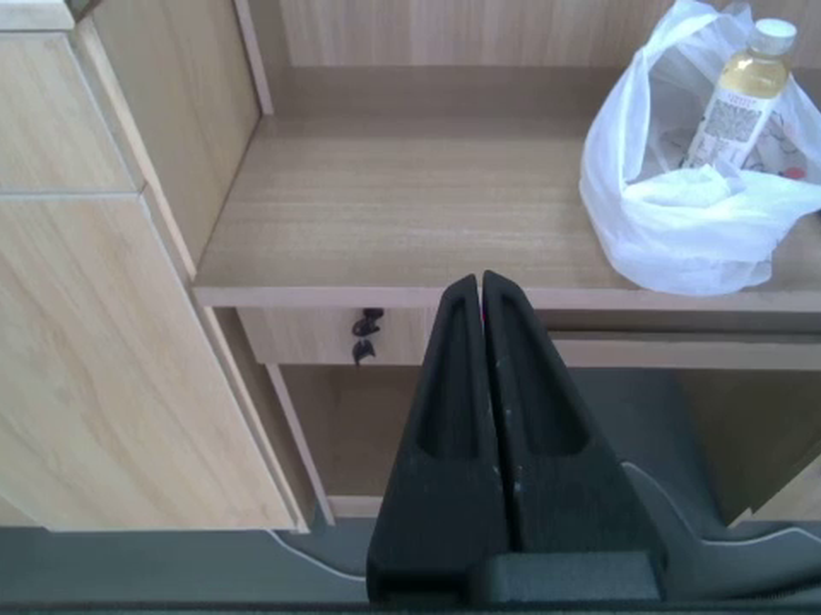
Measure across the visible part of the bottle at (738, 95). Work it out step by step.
True span ≈ 5.4 cm
Edge pixels: (717, 85), (770, 112)
Apparent span = √((770 − 717)² + (112 − 85)²) = 59 px
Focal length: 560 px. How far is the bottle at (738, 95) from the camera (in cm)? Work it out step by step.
Distance from the camera = focal length × true span ÷ apparent span = 560 × 5.4 ÷ 59 = 51.3 cm
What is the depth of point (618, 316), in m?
0.567
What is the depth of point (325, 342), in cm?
56.1
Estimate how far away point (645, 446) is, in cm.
106.3
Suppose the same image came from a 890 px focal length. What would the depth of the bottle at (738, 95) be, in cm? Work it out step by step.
Distance from the camera = focal length × true span ÷ apparent span = 890 × 5.4 ÷ 59 = 81.5 cm
